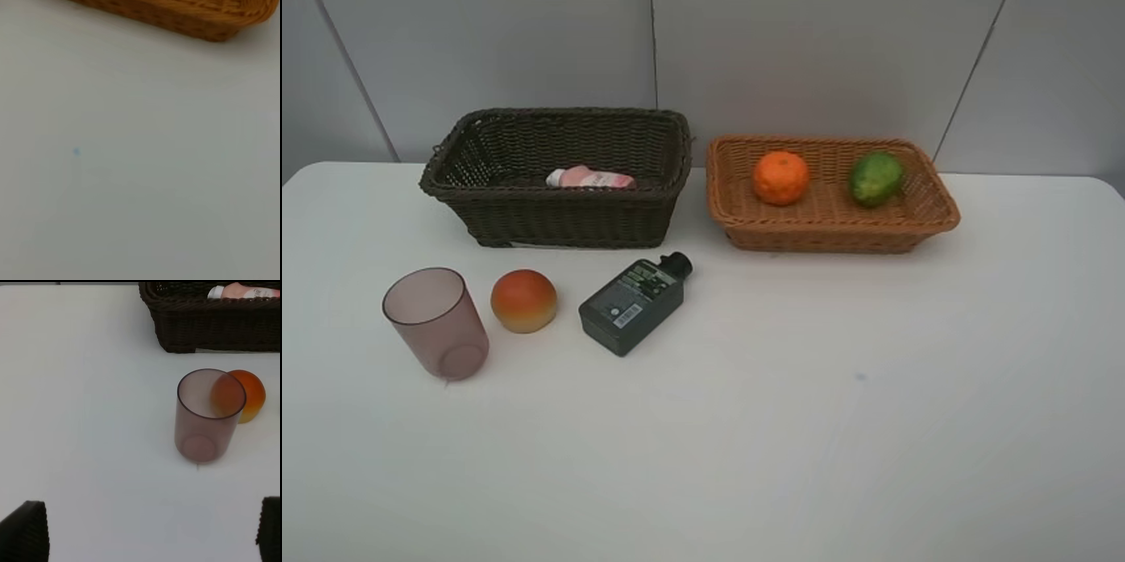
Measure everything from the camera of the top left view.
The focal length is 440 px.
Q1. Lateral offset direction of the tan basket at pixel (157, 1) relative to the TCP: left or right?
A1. right

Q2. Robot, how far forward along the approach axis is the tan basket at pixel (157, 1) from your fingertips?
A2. 367 millimetres

